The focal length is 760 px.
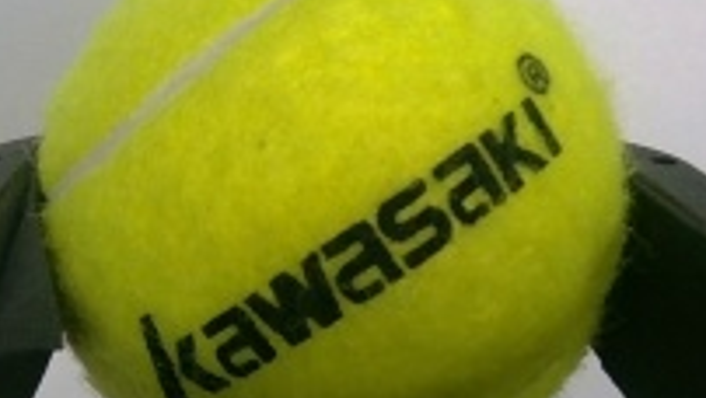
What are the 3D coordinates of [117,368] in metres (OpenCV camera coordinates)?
(-0.027, 0.019, 0.083)

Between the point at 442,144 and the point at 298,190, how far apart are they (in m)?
0.01

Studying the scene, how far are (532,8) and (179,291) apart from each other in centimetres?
5.1

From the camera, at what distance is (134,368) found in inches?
3.21

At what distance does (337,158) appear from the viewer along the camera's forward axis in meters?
0.07

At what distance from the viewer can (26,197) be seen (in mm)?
94

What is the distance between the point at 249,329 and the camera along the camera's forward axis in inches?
3.01

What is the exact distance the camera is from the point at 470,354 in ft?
0.26

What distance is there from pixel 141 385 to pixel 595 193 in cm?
5.4

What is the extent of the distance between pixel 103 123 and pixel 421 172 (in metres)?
0.04

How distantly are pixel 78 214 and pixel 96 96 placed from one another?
0.55 inches

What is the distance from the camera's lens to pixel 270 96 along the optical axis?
0.08 metres

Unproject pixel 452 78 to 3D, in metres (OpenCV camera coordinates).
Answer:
(0.010, -0.012, 0.078)

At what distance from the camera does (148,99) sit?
0.269 ft

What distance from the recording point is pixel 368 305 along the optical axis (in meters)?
0.08

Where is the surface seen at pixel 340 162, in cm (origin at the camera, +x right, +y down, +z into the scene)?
(-0.1, -0.3, 7.5)

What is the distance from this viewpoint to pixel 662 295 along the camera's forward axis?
93 millimetres

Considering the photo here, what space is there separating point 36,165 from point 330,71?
0.145ft
